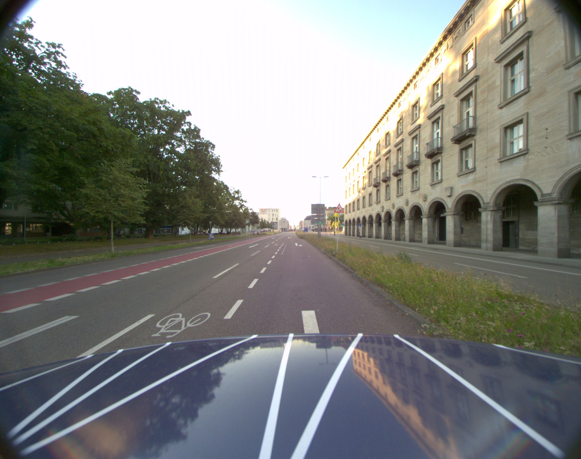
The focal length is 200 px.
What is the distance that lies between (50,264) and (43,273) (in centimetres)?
160

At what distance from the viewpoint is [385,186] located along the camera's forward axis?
32785mm

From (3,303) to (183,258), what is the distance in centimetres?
816

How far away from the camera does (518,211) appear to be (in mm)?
16435

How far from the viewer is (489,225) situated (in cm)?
1524

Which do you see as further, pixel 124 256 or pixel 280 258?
pixel 124 256

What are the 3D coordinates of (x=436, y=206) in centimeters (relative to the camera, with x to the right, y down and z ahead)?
(1843, -320, 2589)

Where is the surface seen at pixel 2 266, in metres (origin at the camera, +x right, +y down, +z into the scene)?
(-14.10, 1.68, 9.94)

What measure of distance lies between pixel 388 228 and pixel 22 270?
4297 centimetres

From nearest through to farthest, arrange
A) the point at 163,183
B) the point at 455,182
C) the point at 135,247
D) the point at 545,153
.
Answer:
the point at 545,153 → the point at 455,182 → the point at 135,247 → the point at 163,183

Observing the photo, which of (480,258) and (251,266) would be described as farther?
(480,258)

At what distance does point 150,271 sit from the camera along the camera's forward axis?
895 cm

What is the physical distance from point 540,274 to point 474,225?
1490 centimetres

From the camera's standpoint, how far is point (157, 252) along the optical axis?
1618 cm

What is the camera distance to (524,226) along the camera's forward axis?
1604cm

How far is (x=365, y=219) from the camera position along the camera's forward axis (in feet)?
144

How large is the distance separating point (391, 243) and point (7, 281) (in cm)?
3001

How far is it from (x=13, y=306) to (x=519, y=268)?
18042 mm

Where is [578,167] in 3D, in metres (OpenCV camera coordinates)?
(14.72, -3.30, 10.45)

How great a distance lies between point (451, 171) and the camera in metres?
19.0

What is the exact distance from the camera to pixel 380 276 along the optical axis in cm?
586

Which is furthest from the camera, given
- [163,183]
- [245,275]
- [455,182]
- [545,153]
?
[163,183]
